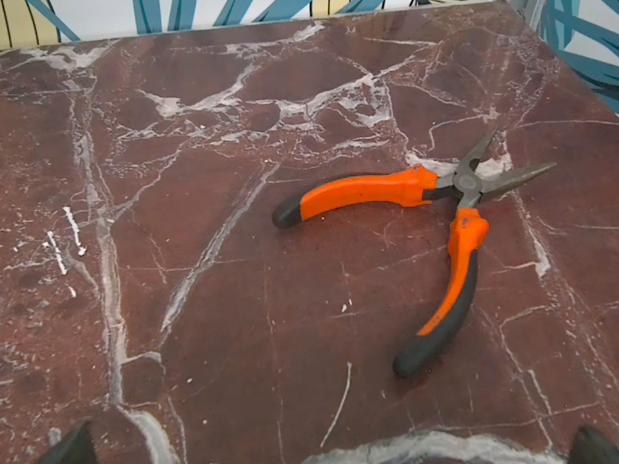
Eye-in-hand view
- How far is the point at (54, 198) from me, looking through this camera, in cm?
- About 27.6 cm.
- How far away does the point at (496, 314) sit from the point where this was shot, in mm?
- About 227 mm.
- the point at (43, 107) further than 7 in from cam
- Yes.
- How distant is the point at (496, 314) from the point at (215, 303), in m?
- About 0.135 m.
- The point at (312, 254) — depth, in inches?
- About 9.8 in.
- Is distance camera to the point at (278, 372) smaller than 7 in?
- No.
